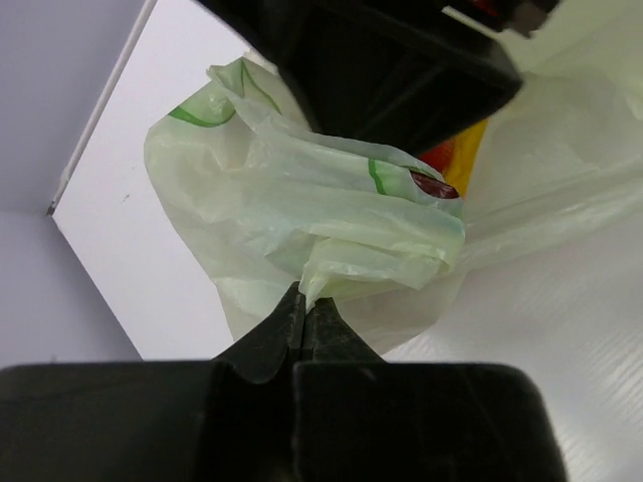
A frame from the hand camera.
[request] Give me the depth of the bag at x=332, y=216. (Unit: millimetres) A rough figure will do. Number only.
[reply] 128
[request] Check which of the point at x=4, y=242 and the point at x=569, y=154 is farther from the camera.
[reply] point at x=4, y=242
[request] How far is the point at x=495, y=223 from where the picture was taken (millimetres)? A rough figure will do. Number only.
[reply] 281
